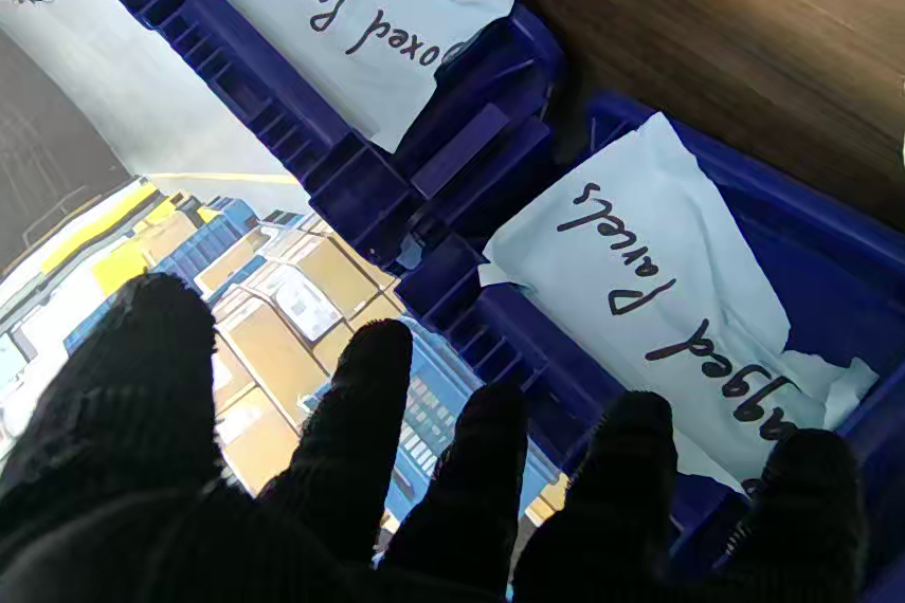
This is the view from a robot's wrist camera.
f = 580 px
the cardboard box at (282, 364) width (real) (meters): 0.053
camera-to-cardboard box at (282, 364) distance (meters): 0.545
